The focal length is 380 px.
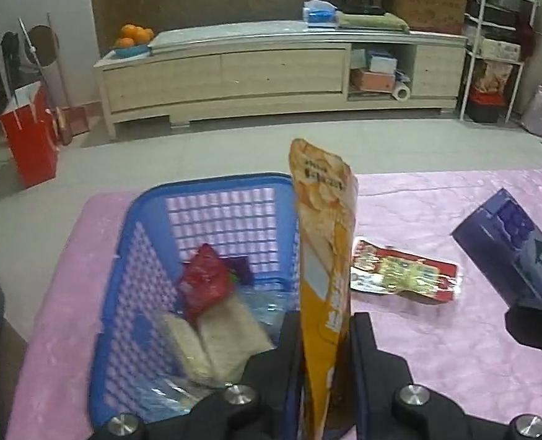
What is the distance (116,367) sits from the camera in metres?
0.245

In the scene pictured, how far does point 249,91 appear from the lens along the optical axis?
5.282 ft

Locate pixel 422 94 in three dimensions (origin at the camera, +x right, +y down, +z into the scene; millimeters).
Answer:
(718, -611, 1661)

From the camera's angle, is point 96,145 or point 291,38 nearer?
point 291,38

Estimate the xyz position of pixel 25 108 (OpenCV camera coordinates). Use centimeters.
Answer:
(-100.3, -43.7, 124.7)

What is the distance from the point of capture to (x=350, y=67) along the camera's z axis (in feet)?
5.301

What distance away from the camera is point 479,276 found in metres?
0.419

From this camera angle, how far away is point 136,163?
151.0 cm

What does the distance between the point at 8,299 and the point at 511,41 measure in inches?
90.98

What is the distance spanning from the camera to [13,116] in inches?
48.41

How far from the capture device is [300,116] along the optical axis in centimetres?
173.2

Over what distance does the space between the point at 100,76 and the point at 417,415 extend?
176.8cm

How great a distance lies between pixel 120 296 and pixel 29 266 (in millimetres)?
1074

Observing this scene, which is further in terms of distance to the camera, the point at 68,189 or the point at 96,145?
the point at 96,145

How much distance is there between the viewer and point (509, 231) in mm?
110

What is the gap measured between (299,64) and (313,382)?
1.629 meters

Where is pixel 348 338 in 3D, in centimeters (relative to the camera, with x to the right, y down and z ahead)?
(2.0, 3.2, 9.7)

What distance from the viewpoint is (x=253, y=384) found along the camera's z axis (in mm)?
83

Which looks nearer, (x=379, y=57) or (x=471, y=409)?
(x=471, y=409)

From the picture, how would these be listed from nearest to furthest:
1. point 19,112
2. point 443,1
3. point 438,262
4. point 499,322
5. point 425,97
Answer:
point 499,322, point 438,262, point 19,112, point 443,1, point 425,97

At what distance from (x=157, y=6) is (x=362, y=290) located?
181.7cm

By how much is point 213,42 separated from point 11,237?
3.666 ft

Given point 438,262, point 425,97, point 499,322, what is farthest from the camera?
point 425,97
